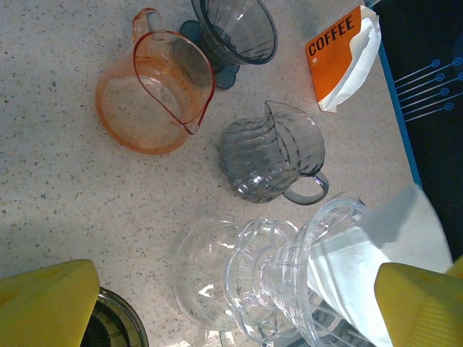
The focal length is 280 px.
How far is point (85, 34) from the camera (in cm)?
28.6
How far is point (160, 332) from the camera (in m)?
0.262
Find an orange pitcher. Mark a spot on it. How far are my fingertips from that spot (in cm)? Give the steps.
Where the fingertips would meet: pixel (235, 276), depth ≈ 9.3 cm
Orange pitcher: pixel (155, 118), depth ≈ 30.9 cm
Ahead = object depth - fingertip depth = 30.9 - 9.3 = 21.6 cm
Right of the fingertips ≈ -8.5 cm
Down from the fingertips ≈ -9.4 cm
Straight-line distance = √(ahead² + right² + down²) = √(21.6² + (-8.5)² + (-9.4)²) = 25.0 cm
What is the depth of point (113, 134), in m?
0.273
